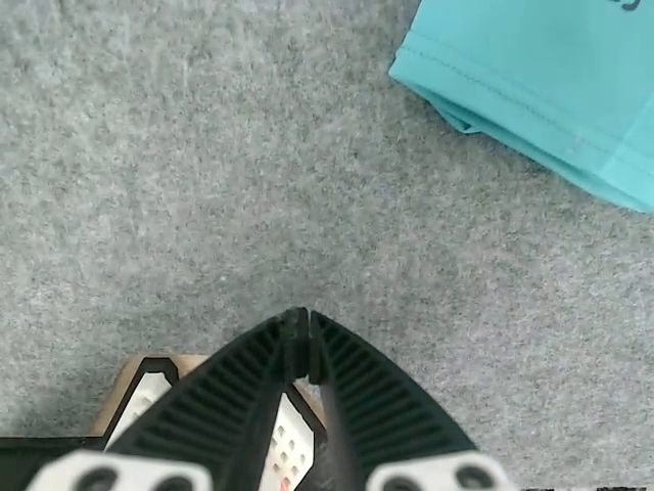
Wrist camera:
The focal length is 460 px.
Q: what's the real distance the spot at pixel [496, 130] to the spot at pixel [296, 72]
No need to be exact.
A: 86 mm
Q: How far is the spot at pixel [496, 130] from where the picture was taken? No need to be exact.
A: 186 mm
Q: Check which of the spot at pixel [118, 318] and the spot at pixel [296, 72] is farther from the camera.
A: the spot at pixel [118, 318]
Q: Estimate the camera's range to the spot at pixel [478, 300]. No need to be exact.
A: 235 mm
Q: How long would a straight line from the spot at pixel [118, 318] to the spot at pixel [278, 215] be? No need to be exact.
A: 98 mm
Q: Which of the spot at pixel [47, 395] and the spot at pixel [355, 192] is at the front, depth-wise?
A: the spot at pixel [355, 192]
